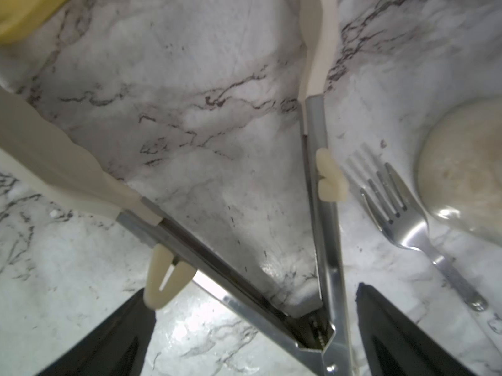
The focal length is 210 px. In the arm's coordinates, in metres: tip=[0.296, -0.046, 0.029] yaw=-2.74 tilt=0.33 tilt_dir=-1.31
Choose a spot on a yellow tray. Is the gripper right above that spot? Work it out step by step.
Yellow tray: at (13, 20)
Spot straight below the gripper: (254, 275)
Gap right in the image ≈ -0.104 m
Gap up in the image ≈ 0.114 m
Image right, in the arm's axes = (cos(yaw), sin(yaw)) = (cos(-2.74), sin(-2.74)) = (-0.920, -0.391)
Image up, in the arm's axes = (-sin(yaw), cos(yaw)) = (0.391, -0.920)
Move = gap right × image right + gap up × image up = -0.104 × (-0.920, -0.391) + 0.114 × (0.391, -0.920) = (0.140, -0.064) m
New position = tip + move = (0.296, -0.046) + (0.140, -0.064) = (0.436, -0.110) m
Distance to move = √(0.140² + (-0.064)²) = 0.154 m
Lined up (within 0.02 m)? 0.154 ≥ 0.02, so no
